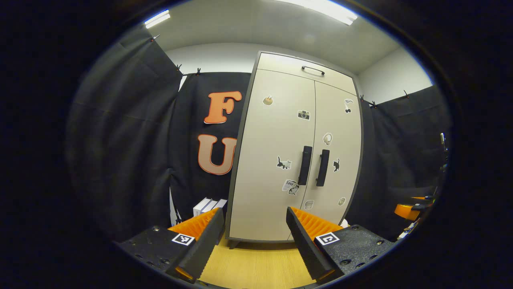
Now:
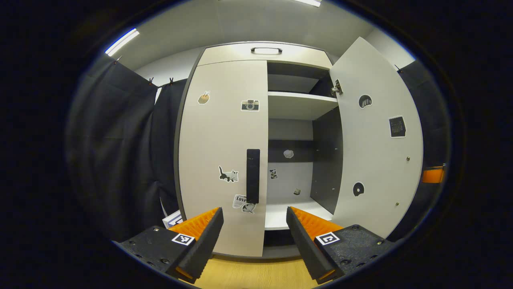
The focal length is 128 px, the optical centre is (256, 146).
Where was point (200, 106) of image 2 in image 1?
[264, 107]
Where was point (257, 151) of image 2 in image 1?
[310, 148]
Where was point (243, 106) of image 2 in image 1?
[299, 115]
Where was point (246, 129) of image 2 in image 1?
[300, 132]
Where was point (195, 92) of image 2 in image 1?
[259, 93]
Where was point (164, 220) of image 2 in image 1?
[194, 207]
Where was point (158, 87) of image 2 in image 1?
[184, 75]
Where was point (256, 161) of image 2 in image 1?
[309, 154]
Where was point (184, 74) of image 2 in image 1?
[209, 67]
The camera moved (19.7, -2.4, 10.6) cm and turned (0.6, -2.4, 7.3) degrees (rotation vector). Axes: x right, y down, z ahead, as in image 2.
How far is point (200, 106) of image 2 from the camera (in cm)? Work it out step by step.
Same point in image 1: (264, 107)
Lens distortion: too large to triangulate
Estimated depth ≈ 34.0 cm
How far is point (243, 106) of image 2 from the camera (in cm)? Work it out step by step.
Same point in image 1: (299, 115)
Lens distortion: too large to triangulate
Estimated depth ≈ 34.0 cm
